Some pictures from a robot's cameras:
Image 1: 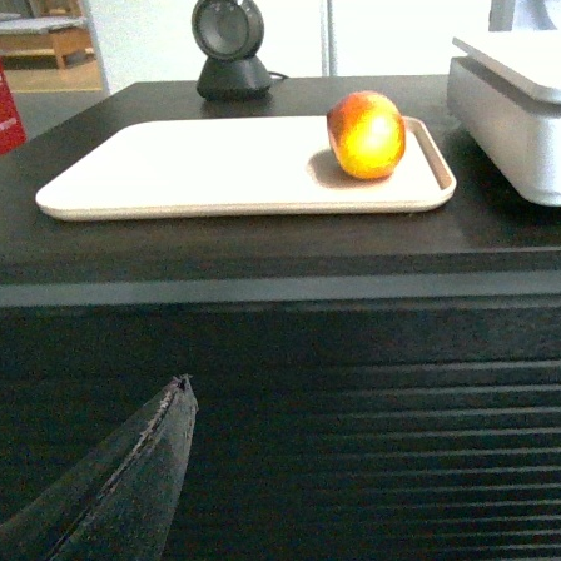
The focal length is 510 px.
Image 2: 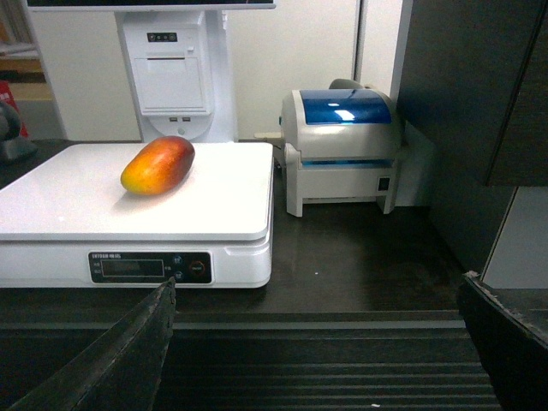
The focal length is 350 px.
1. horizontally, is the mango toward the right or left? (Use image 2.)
left
